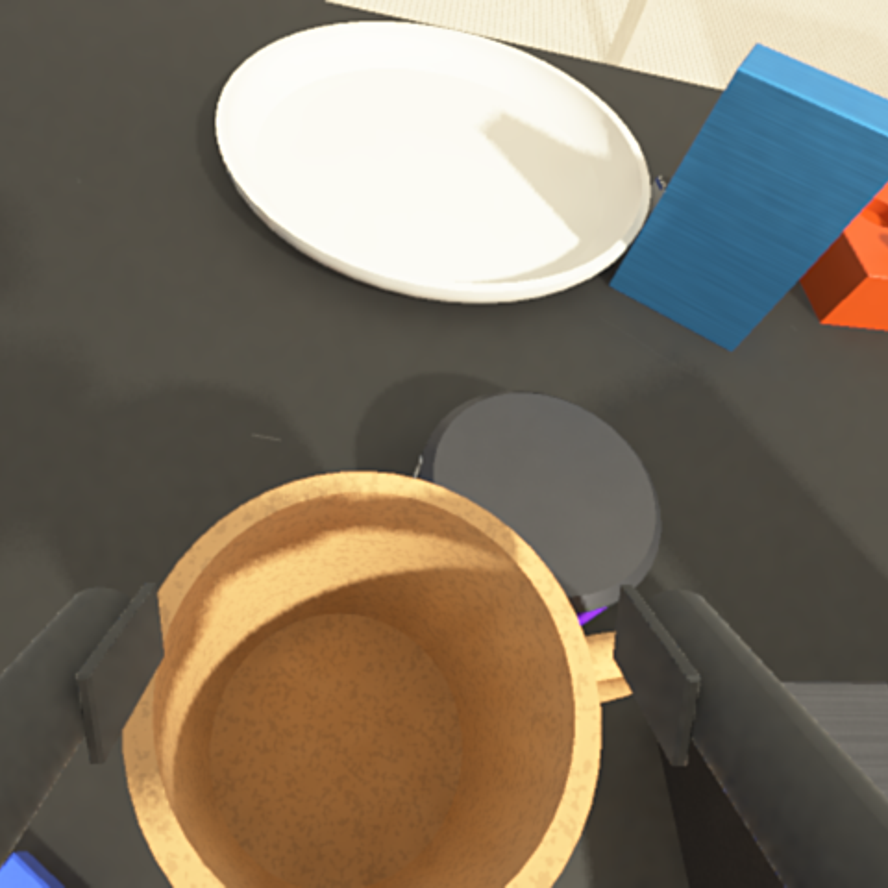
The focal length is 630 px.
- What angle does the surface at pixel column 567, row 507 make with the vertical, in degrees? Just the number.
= 90
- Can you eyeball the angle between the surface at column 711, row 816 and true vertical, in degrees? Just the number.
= 0
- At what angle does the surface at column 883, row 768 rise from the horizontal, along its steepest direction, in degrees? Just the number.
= 0
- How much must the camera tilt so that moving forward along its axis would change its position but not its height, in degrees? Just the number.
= 55
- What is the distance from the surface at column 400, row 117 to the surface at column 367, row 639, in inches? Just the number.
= 11.8
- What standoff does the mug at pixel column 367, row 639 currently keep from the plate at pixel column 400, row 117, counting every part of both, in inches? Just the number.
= 5.2
